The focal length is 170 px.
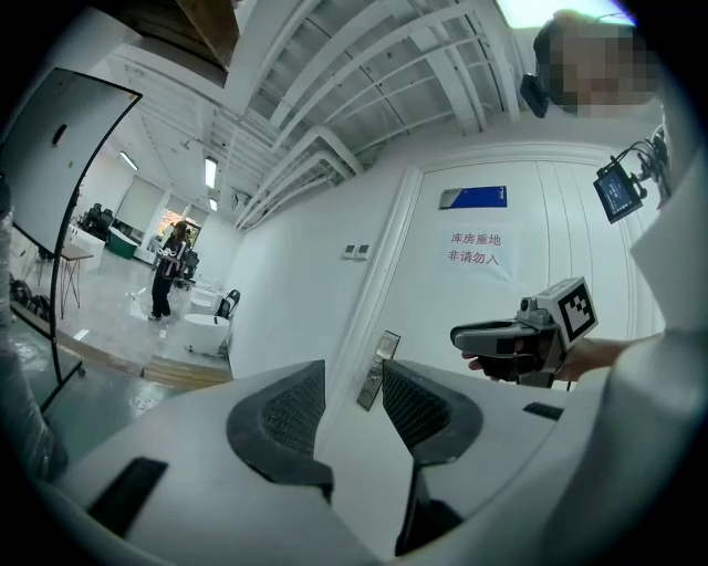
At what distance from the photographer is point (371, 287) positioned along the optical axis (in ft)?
2.488

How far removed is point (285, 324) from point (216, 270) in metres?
4.571

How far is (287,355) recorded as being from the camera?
1.057 metres

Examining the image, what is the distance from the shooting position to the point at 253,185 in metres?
2.537

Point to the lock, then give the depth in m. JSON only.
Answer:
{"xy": [376, 364], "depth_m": 0.623}

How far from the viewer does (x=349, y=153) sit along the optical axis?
1.104 m

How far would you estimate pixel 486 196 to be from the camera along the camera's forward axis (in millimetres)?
541

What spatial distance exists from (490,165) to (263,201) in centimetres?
296.5

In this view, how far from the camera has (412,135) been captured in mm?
1021

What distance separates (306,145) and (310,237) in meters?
0.782

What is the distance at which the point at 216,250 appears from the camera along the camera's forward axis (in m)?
4.014

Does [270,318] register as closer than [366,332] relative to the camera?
No

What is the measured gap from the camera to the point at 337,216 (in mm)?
1244

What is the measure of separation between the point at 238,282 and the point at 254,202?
1704mm

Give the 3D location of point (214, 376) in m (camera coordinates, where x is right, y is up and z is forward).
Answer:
(-1.659, -1.140, 1.479)

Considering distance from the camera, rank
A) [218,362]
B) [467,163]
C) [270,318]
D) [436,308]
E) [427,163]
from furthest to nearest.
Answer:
1. [218,362]
2. [270,318]
3. [427,163]
4. [467,163]
5. [436,308]

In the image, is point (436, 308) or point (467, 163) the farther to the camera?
point (467, 163)

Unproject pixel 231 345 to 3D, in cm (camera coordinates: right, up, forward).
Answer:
(-186.3, -99.1, 213.2)
